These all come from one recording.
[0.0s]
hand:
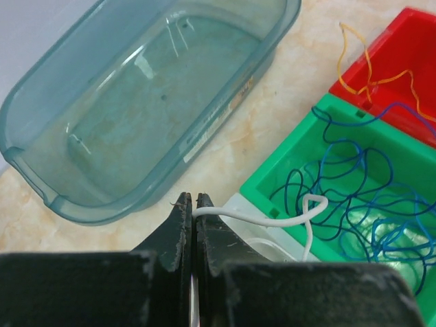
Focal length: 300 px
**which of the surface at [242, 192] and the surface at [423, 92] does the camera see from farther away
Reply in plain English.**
Between the surface at [242, 192] and the surface at [423, 92], the greater distance from the camera belongs to the surface at [423, 92].

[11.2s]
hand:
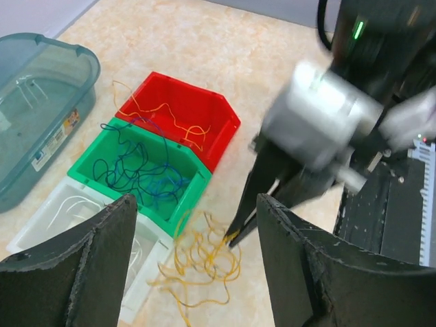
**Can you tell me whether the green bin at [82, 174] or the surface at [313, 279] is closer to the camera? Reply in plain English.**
The green bin at [82, 174] and the surface at [313, 279] differ in depth, and the closer of them is the surface at [313, 279].

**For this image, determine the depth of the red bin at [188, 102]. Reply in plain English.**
From the viewpoint of this photo, the red bin at [188, 102] is 535 millimetres away.

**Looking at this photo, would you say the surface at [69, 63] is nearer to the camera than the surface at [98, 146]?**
no

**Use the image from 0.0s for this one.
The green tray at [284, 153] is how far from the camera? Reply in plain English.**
The distance between the lens and the green tray at [284, 153] is 253 millimetres.

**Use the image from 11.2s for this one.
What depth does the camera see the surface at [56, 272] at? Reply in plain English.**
The camera sees the surface at [56, 272] at a depth of 63 millimetres.

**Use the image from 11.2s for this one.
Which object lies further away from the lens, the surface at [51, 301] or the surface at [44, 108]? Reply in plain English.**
Of the surface at [51, 301] and the surface at [44, 108], the one with the larger depth is the surface at [44, 108].

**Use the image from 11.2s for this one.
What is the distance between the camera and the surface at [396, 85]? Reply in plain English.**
The estimated depth of the surface at [396, 85] from the camera is 217 millimetres.

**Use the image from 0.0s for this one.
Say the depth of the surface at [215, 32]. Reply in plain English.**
The surface at [215, 32] lies at roughly 436 millimetres from the camera.

